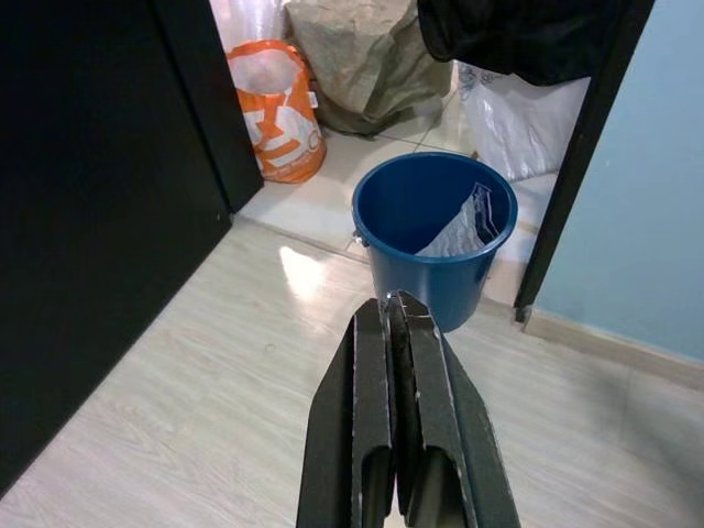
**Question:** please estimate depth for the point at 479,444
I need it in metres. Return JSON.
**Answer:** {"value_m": 0.069}

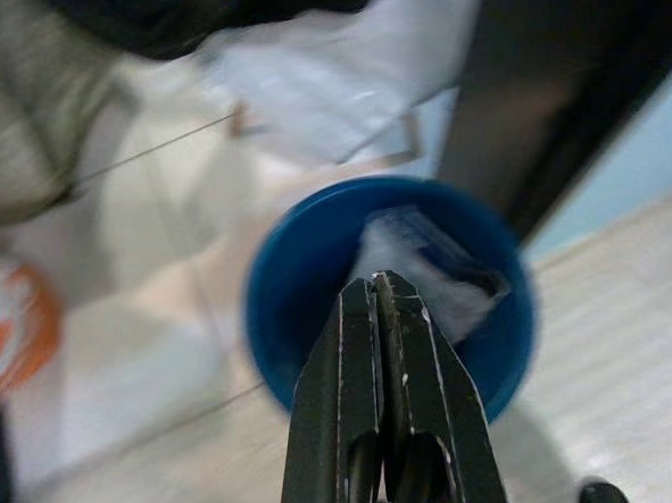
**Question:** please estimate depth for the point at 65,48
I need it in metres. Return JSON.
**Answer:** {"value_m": 0.835}

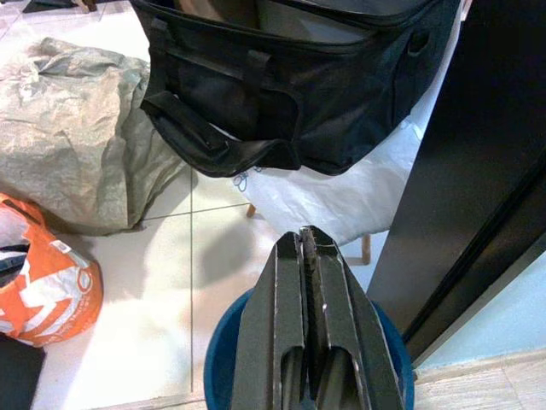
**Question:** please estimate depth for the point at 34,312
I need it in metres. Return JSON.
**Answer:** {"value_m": 0.691}

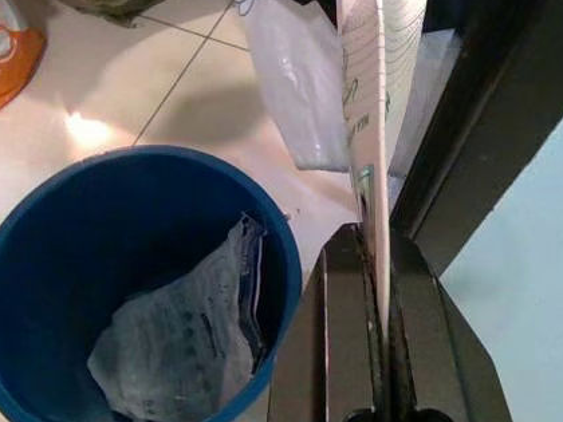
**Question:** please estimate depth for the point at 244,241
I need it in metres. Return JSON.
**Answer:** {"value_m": 0.603}

